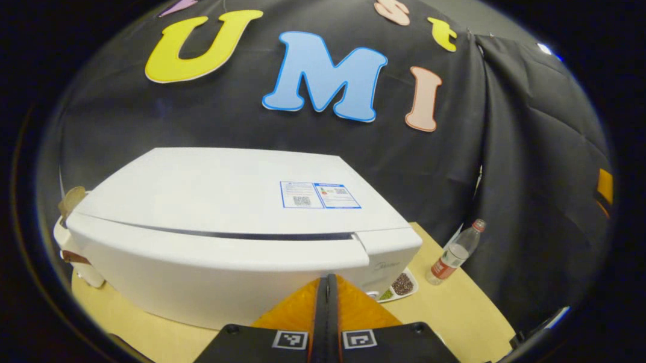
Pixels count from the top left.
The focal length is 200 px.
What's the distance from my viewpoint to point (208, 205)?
Depth: 166 mm.

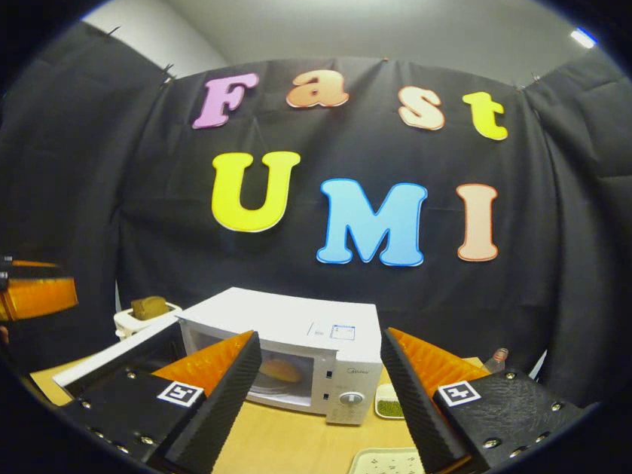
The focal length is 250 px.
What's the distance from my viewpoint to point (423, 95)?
Depth: 732 mm.

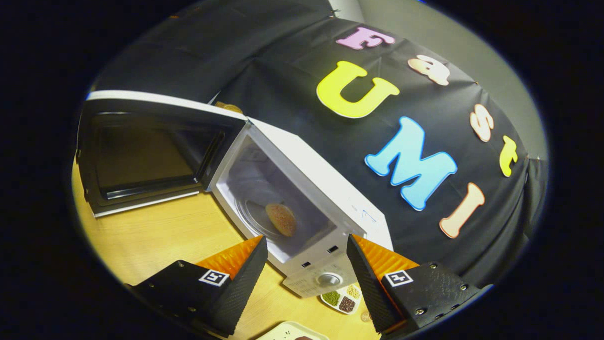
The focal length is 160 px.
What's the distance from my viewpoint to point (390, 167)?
Depth: 566 mm.

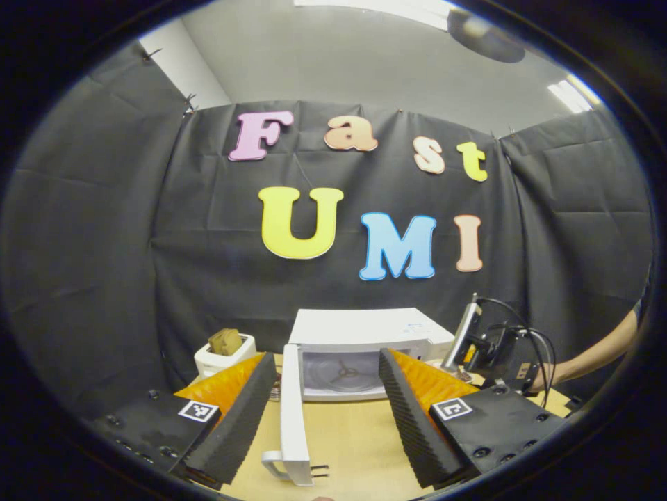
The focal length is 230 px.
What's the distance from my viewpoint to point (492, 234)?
Depth: 985 mm.

